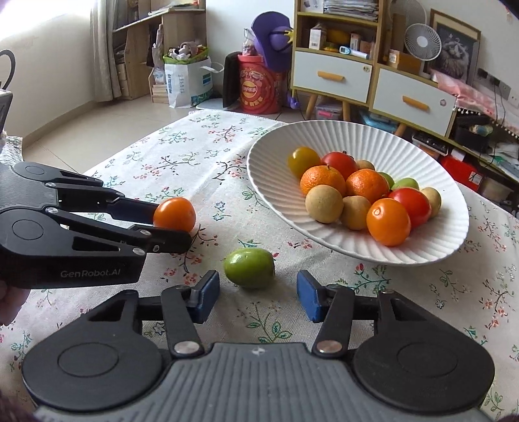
- real distance the orange fruit at <319, 175> to the orange tomato at <388, 220>: 0.06 meters
- grip width for the green fruit at <249, 267>: 0.03 meters
- camera range to the white ribbed bowl at <437, 239>: 0.14 meters
- d(the green fruit at <249, 267>, the white ribbed bowl at <437, 239>): 0.14 meters
